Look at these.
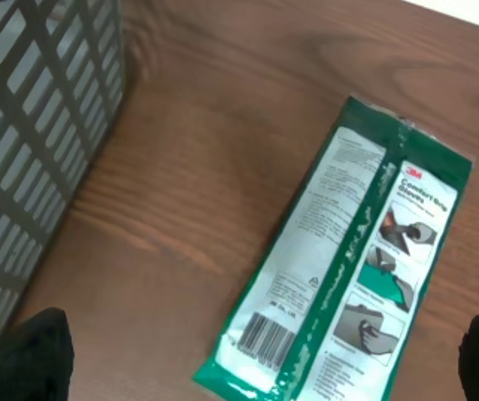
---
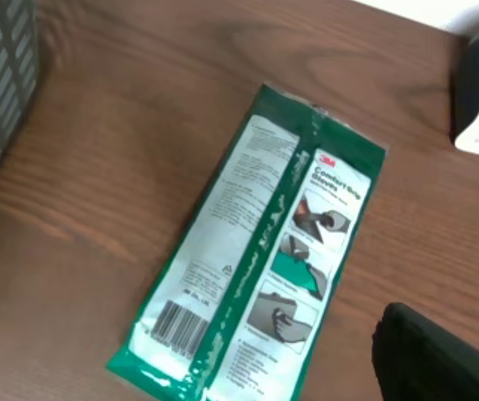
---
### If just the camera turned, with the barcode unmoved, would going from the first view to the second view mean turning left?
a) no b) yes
a)

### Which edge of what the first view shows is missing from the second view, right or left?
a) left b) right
a)

